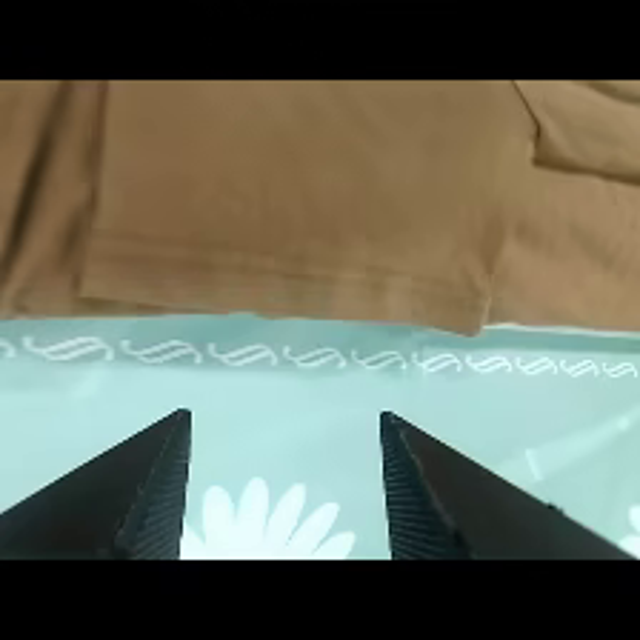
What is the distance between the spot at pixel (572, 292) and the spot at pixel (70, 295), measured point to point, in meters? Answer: Roughly 0.265 meters in a straight line.
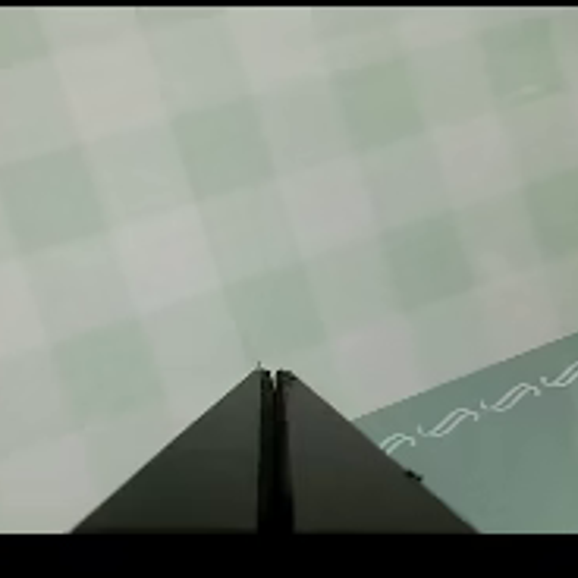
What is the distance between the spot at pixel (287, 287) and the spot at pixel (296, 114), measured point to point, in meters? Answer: Roughly 0.080 meters in a straight line.
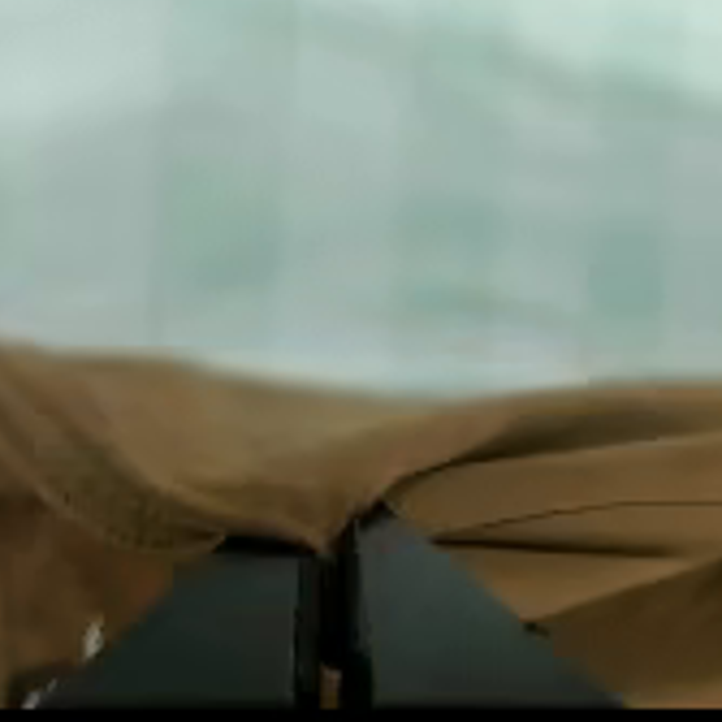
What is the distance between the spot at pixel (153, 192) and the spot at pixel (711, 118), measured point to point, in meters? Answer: Roughly 0.213 meters in a straight line.
